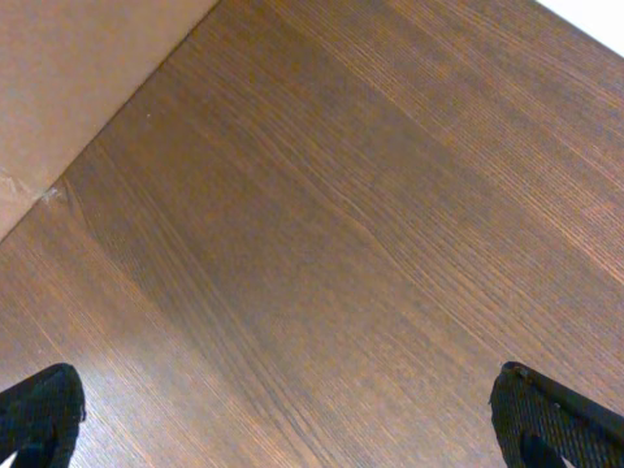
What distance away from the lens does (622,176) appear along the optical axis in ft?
1.131

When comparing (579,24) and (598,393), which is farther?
(579,24)

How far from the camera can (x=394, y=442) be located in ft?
1.109

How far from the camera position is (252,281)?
1.217 ft

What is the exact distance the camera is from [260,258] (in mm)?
373

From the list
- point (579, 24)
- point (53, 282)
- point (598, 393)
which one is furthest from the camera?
point (53, 282)

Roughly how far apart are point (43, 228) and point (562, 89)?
1.612 feet

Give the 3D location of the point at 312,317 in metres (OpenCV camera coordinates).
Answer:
(0.000, 0.071, 0.360)

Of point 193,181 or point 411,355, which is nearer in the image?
point 411,355

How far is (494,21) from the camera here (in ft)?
1.233

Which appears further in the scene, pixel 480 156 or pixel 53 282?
pixel 53 282

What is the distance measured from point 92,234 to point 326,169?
0.232 metres

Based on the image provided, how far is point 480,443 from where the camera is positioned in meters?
0.331

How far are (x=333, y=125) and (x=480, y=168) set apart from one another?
0.131 metres

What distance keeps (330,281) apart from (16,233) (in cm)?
31.8

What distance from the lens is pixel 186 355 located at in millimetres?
369

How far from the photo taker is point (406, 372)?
34.5 cm

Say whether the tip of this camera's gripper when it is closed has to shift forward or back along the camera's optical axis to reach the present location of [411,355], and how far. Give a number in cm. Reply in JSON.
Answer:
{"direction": "forward", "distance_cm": 25.1}

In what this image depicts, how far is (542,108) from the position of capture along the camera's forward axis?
36.0 centimetres

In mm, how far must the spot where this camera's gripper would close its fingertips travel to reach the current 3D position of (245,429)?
295

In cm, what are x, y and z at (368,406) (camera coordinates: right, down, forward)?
(4.6, 14.0, 34.5)

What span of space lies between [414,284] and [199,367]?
0.199 metres

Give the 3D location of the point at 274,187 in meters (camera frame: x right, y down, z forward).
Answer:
(-0.034, -0.041, 0.380)

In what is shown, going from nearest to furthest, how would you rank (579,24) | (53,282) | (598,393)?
(598,393), (579,24), (53,282)

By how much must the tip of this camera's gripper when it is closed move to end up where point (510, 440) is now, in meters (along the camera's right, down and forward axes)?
(0.047, 0.010, -0.004)

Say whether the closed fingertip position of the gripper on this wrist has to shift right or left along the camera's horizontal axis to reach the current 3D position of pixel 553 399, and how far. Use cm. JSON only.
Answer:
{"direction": "right", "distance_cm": 4.8}

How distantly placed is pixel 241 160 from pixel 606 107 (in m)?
0.311
